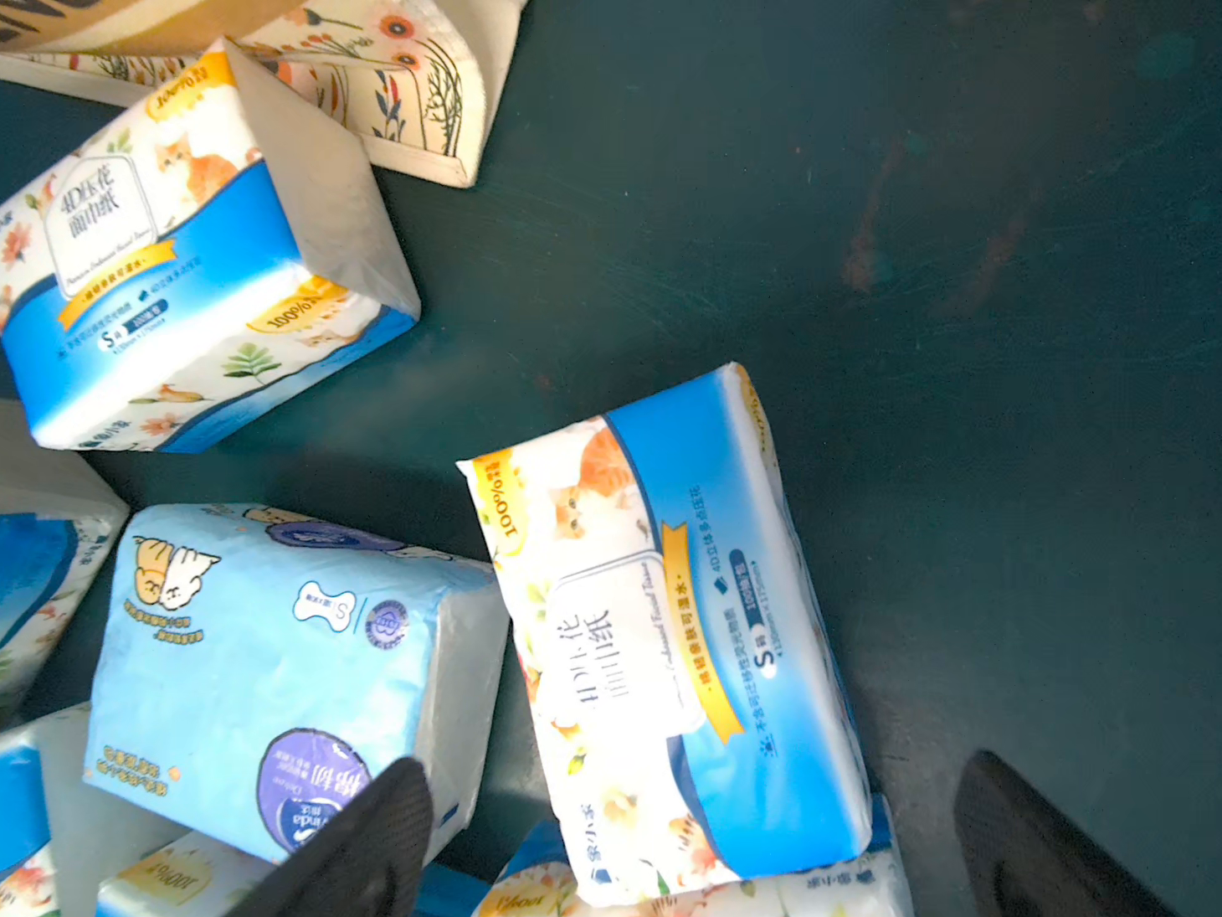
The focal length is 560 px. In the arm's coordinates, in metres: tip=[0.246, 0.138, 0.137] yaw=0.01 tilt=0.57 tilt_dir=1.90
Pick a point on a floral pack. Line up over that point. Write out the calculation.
Floral pack: pixel (677, 626)
Spot straight below the gripper: (725, 695)
Offset right in the image ≈ -0.013 m
Offset up in the image ≈ 0.017 m
Image right, in the arm's axes = (cos(yaw), sin(yaw)) = (cos(0.01), sin(0.01)) = (1.000, 0.010)
Image up, in the arm's axes = (-sin(yaw), cos(yaw)) = (-0.010, 1.000)
Move = offset right × image right + offset up × image up = -0.013 × (1.000, 0.010) + 0.017 × (-0.010, 1.000) = (-0.013, 0.017) m
New position = tip + move = (0.246, 0.138) + (-0.013, 0.017) = (0.233, 0.155) m
Length of the move = √((-0.013)² + 0.017²) = 0.021 m
Lined up already (within 0.02 m)? 0.021 ≥ 0.02, so no
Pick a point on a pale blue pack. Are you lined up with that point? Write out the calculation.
Pale blue pack: pixel (260, 662)
Spot straight below the gripper: (725, 695)
Offset right in the image ≈ -0.161 m
Offset up in the image ≈ -0.003 m
Image right, in the arm's axes = (cos(yaw), sin(yaw)) = (cos(0.01), sin(0.01)) = (1.000, 0.010)
Image up, in the arm's axes = (-sin(yaw), cos(yaw)) = (-0.010, 1.000)
Move = offset right × image right + offset up × image up = -0.161 × (1.000, 0.010) + (-0.003) × (-0.010, 1.000) = (-0.161, -0.005) m
New position = tip + move = (0.246, 0.138) + (-0.161, -0.005) = (0.085, 0.133) m
Length of the move = √((-0.161)² + (-0.005)²) = 0.161 m
Lined up (within 0.02 m)? 0.161 ≥ 0.02, so no
